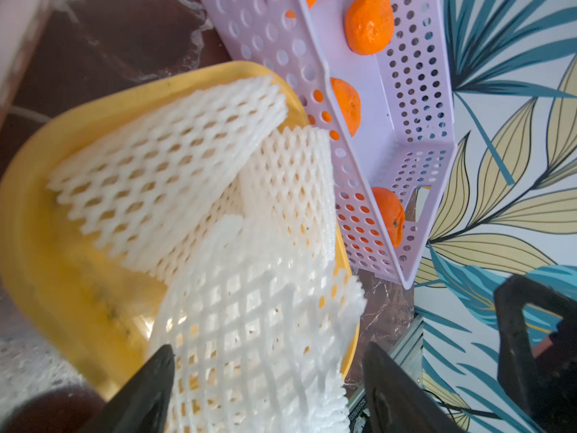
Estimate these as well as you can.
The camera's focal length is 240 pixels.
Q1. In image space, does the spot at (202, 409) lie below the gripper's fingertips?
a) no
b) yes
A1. b) yes

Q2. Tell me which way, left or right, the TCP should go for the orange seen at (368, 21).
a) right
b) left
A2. a) right

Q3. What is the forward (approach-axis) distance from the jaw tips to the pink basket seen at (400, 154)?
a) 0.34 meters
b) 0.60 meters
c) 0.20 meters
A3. a) 0.34 meters

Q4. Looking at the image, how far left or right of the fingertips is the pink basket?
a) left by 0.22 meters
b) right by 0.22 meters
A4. b) right by 0.22 meters

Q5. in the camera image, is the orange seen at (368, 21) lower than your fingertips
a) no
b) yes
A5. a) no

